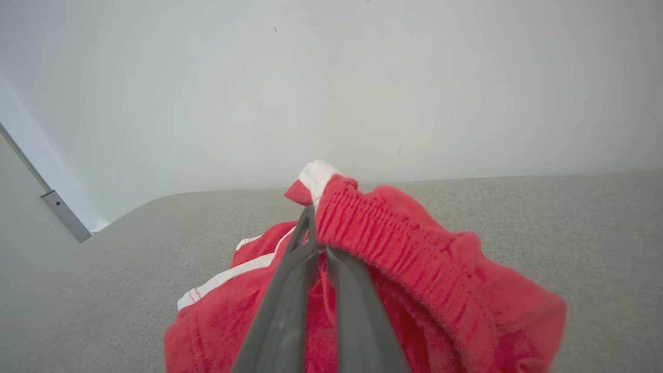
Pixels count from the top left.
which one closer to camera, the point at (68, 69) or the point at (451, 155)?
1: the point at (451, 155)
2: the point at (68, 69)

1

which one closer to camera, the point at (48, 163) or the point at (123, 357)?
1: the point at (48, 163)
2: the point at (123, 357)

2

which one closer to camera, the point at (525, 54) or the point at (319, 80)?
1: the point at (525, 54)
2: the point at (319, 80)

1

